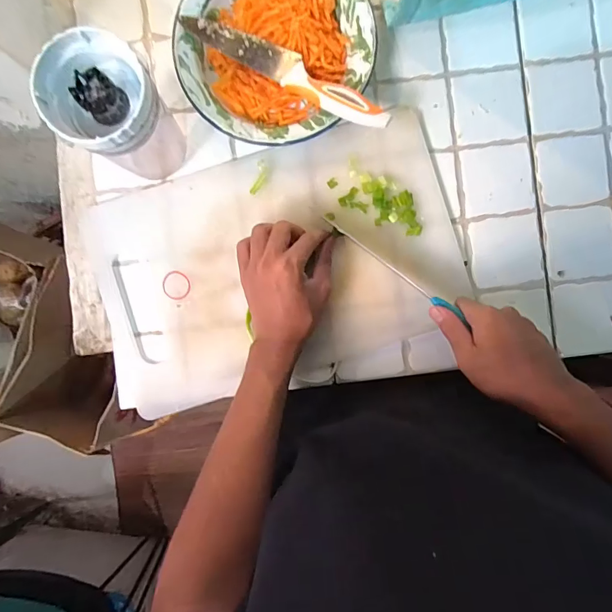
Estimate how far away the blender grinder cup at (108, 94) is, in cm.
39.8
